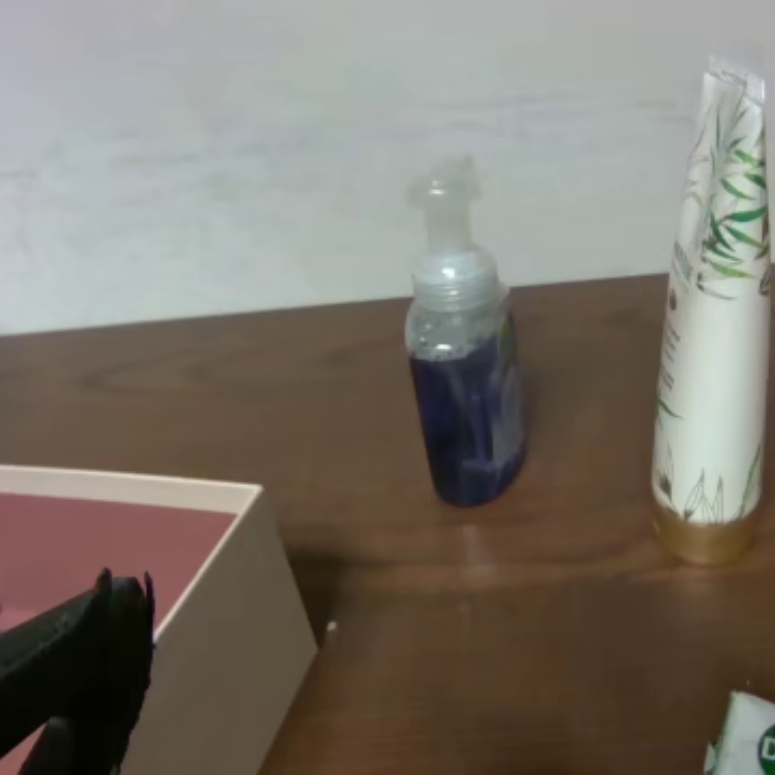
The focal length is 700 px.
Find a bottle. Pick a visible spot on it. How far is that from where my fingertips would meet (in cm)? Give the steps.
Where the fingertips would meet: at (489, 641), depth ~ 9.5 cm
Bottle: at (461, 332), depth ~ 32.6 cm
Ahead = object depth - fingertip depth = 32.6 - 9.5 = 23.1 cm
Right of the fingertips ~ -1.3 cm
Down from the fingertips ~ -5.9 cm
Total distance = sqrt(ahead**2 + right**2 + down**2) = sqrt(23.1**2 + (-1.3)**2 + (-5.9)**2) = 23.9 cm
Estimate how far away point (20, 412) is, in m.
0.508
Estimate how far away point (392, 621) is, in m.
0.312
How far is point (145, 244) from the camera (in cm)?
57.6
